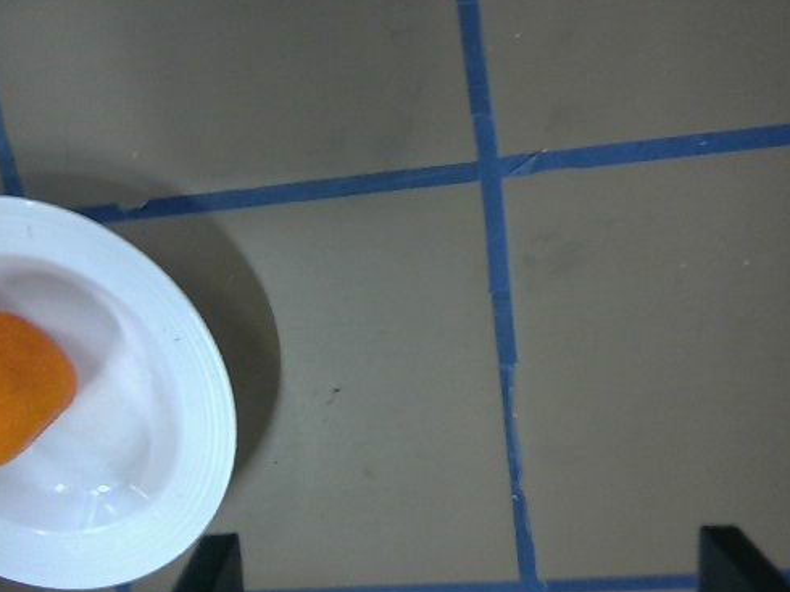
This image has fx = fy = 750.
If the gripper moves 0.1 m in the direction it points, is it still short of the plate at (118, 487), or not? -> Yes
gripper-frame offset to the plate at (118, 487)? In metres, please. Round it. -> Move the gripper 0.18 m to the left, 0.09 m down and 0.25 m forward.
